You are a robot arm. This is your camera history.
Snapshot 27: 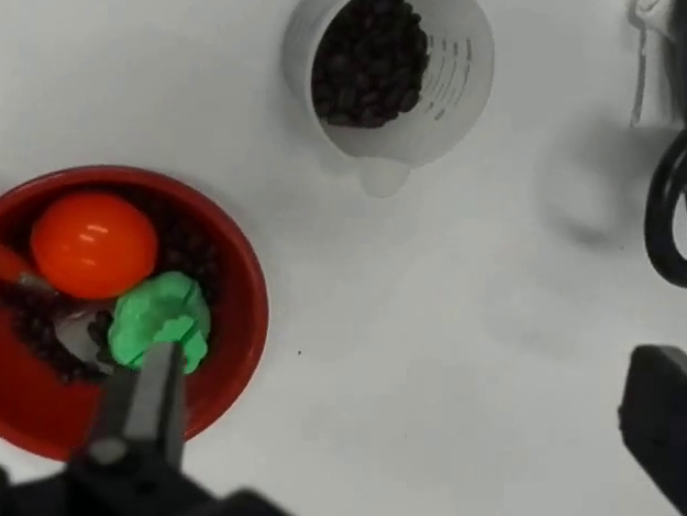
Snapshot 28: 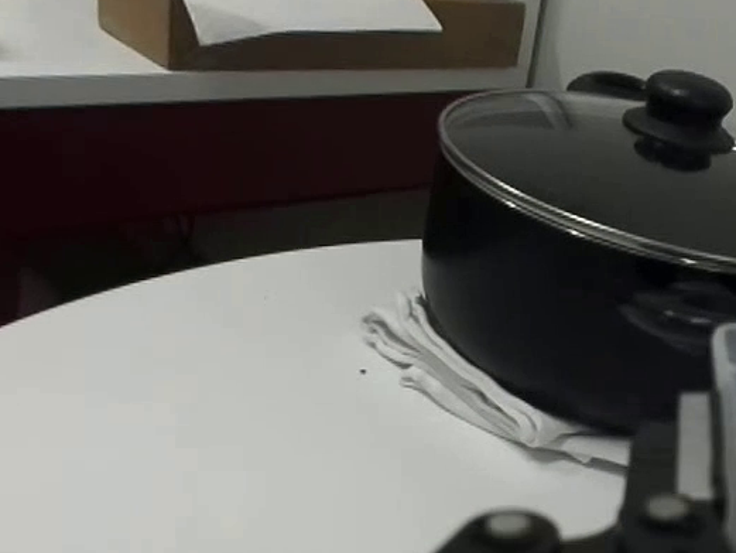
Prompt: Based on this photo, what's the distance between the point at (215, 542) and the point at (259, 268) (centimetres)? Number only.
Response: 25

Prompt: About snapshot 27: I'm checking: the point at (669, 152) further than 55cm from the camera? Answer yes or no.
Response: No

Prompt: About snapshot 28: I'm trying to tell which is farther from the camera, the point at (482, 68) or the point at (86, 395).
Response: point at (482, 68)

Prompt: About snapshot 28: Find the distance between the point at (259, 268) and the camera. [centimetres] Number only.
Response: 64

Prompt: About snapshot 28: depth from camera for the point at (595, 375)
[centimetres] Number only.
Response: 47

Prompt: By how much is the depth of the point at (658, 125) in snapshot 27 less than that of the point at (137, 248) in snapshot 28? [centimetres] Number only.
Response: 61

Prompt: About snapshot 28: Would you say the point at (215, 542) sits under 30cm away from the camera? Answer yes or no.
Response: No

